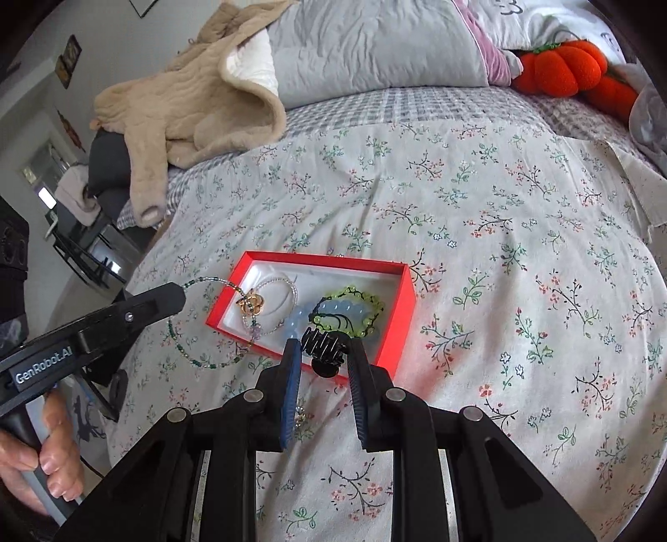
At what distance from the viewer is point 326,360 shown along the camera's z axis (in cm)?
12.0

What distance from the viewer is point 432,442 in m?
0.054

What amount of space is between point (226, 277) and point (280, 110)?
0.381 metres

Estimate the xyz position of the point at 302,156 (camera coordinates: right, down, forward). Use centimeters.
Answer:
(-4.5, -23.1, 43.6)

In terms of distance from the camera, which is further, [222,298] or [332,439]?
[222,298]

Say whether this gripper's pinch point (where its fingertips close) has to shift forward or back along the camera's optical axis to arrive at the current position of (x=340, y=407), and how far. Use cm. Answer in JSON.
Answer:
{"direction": "forward", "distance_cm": 6.4}

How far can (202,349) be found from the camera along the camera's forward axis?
11.22 inches

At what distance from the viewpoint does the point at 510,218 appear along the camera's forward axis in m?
0.228

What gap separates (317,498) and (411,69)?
76.9 cm

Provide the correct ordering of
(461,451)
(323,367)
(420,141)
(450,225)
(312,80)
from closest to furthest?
(461,451) → (323,367) → (450,225) → (420,141) → (312,80)

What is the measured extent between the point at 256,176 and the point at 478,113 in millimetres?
453

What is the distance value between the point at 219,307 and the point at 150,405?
7.63 inches

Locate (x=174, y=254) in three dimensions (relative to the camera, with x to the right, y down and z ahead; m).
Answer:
(-0.302, -0.053, 0.447)

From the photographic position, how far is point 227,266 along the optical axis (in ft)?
1.176

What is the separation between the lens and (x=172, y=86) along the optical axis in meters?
0.682

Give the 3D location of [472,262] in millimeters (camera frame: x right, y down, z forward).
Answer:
(143, -19, 221)

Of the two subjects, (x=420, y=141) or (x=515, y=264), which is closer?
(x=515, y=264)

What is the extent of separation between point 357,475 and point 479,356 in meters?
0.134

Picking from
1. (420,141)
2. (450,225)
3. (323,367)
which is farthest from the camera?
(420,141)

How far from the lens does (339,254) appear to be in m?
0.289

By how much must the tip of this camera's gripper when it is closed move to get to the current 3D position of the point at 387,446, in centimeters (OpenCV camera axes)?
(1.8, 1.4, -6.4)

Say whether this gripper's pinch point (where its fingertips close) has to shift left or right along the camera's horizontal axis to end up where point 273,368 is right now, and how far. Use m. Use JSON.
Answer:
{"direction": "left", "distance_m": 0.022}

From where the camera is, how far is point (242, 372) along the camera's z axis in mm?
254

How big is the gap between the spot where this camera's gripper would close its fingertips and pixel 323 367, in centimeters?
0.9

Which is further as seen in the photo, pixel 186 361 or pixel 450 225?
pixel 186 361

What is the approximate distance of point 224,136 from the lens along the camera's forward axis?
58.1 cm

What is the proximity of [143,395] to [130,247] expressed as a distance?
2.865 m
